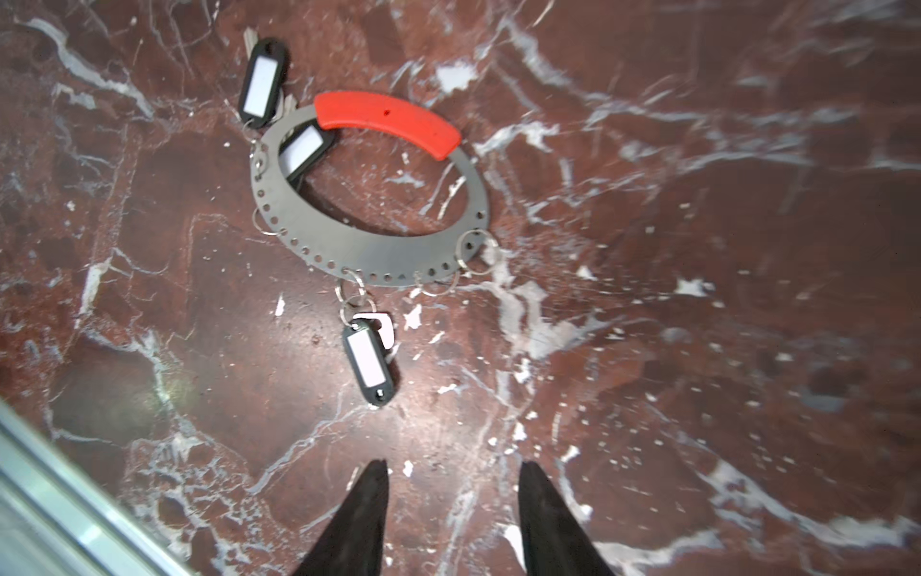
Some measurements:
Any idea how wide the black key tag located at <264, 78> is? 2.2cm
